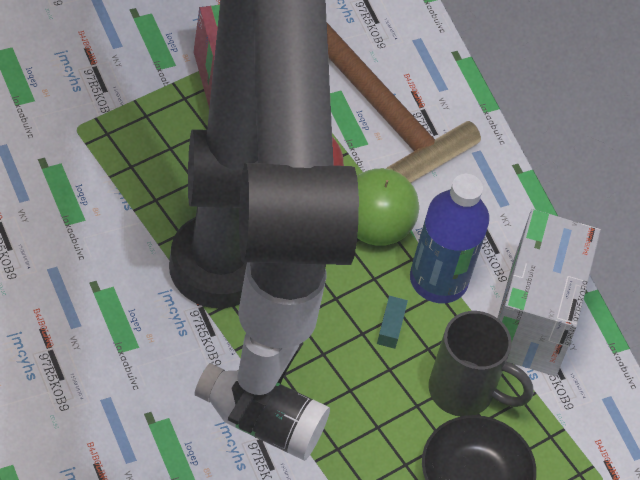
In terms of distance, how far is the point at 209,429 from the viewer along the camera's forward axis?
229.5 cm

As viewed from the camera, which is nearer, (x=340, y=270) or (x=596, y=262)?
(x=340, y=270)

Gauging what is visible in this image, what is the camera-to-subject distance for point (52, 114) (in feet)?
8.13

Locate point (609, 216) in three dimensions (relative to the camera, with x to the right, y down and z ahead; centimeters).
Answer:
(42.1, -3.4, 343.9)

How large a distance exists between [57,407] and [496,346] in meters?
0.43

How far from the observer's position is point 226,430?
90.43 inches

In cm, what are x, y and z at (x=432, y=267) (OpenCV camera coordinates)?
(11.2, 2.7, 236.2)

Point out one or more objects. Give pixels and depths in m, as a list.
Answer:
- mug (474, 366): 2.262 m

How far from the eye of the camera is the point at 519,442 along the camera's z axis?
90.68 inches

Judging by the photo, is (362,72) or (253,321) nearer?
(253,321)

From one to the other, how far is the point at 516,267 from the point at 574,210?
3.701 feet

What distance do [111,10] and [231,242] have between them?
38.6cm

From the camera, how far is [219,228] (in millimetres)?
2286

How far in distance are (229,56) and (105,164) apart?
364mm

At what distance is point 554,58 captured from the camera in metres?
3.59

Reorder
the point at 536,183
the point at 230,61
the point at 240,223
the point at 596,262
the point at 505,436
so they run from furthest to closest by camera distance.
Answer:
the point at 596,262 > the point at 536,183 > the point at 505,436 > the point at 230,61 > the point at 240,223

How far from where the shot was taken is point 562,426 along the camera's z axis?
2.35 metres

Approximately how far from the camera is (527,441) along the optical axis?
7.649 ft
